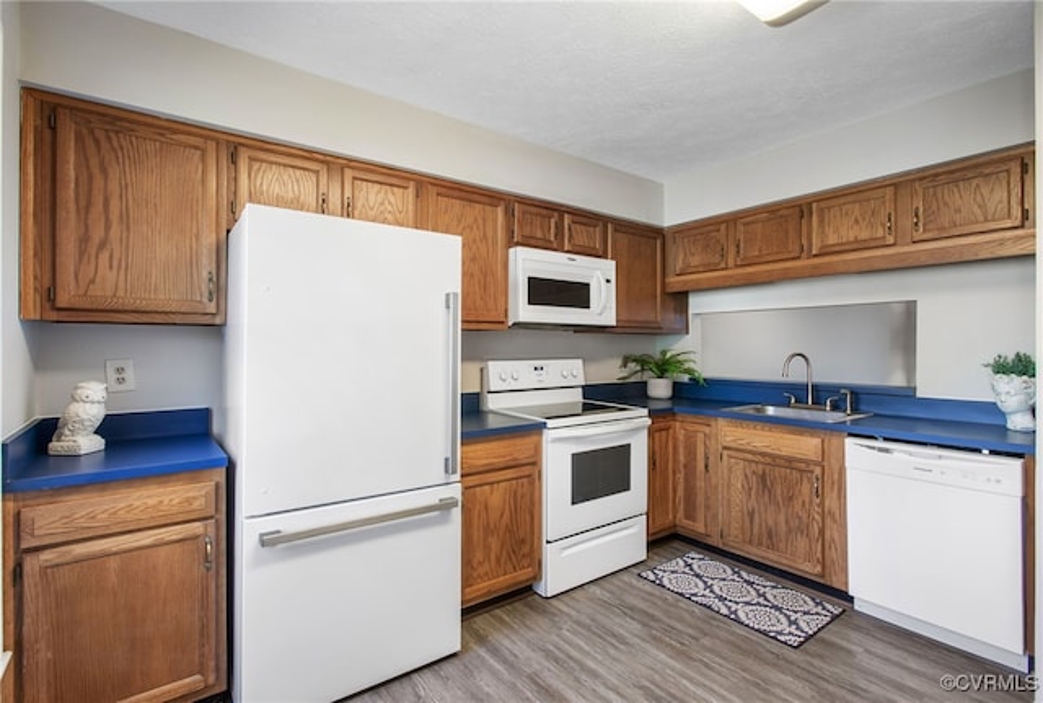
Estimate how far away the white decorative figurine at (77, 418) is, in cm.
173.4
